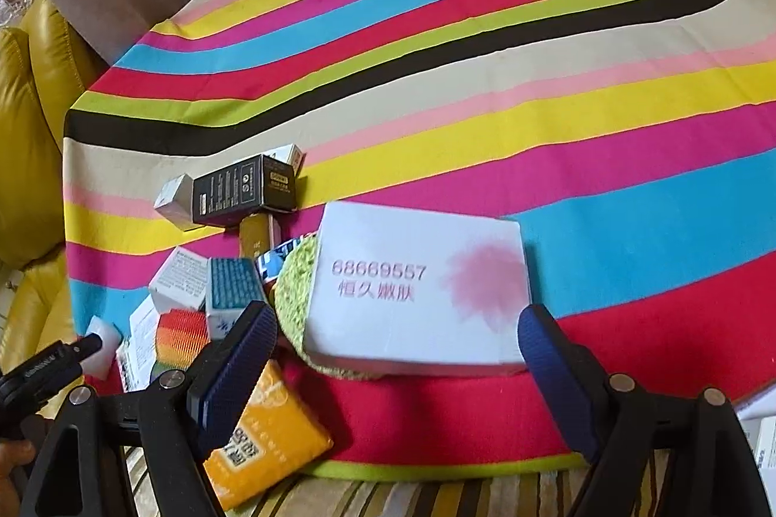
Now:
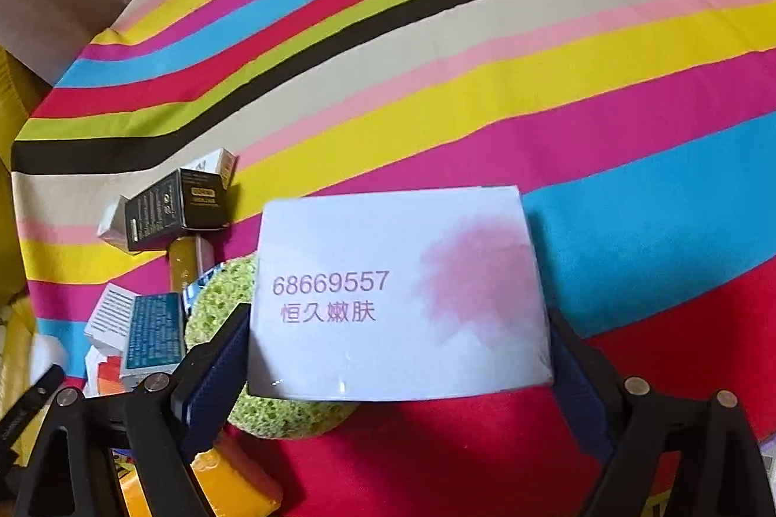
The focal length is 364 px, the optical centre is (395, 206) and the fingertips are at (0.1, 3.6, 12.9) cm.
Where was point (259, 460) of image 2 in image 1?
[313, 407]
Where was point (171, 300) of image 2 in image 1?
[246, 263]
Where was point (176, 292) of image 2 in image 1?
[250, 258]
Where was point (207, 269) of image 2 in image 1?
[280, 242]
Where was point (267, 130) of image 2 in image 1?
[334, 134]
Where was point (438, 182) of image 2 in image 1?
[487, 189]
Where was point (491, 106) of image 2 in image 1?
[532, 134]
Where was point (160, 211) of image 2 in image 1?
[236, 189]
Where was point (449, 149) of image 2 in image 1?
[497, 164]
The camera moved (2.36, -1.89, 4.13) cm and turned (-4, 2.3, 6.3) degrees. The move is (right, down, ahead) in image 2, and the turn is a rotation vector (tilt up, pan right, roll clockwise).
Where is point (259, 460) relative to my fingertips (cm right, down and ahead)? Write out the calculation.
Match in image 1: (313, 407)
Lens distortion: too large to triangulate
Estimated depth: about 13.2 cm
Right of the camera: about -6.5 cm
Down from the camera: about 12.0 cm
From the fingertips = (right, down, depth) - fingertips = (-6.5, 12.0, 13.2) - (0.1, 3.6, 12.9) = (-6.6, 8.4, 0.3) cm
Between the fingers? no
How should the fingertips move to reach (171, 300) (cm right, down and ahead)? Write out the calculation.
Match in image 1: (246, 263)
Lens distortion: too large to triangulate
Estimated depth: about 15.9 cm
Right of the camera: about -11.7 cm
Down from the camera: about 4.9 cm
From the fingertips = (right, down, depth) - fingertips = (-11.7, 4.9, 15.9) - (0.1, 3.6, 12.9) = (-11.8, 1.3, 3.0) cm
Between the fingers? no
